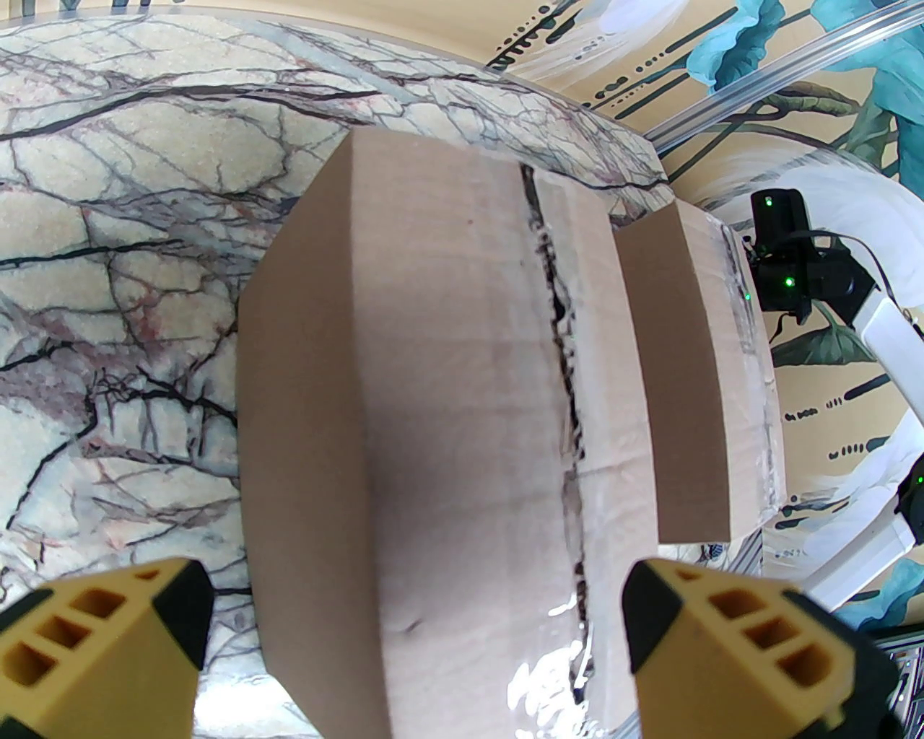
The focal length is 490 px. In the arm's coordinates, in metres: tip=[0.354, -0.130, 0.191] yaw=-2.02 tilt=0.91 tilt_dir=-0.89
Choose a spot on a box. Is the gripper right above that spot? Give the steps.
Box: pixel (704, 350)
Spot straight below the gripper: (243, 531)
Error right in the picture ~ 0.235 m
Error up in the picture ~ 0.098 m
Picture right, in the arm's axes = (cos(yaw), sin(yaw)) = (cos(-2.02), sin(-2.02)) = (-0.434, -0.901)
Picture up, in the arm's axes = (-sin(yaw), cos(yaw)) = (0.901, -0.434)
Move = error right * picture right + error up * picture up = 0.235 * (-0.434, -0.901) + 0.098 * (0.901, -0.434) = (-0.014, -0.254) m
Target = tip + move = (0.354, -0.130) + (-0.014, -0.254) = (0.340, -0.384) m
Length of the move = sqrt((-0.014)**2 + (-0.254)**2) = 0.254 m
Lined up (within 0.02 m)? 0.254 >= 0.02, so no
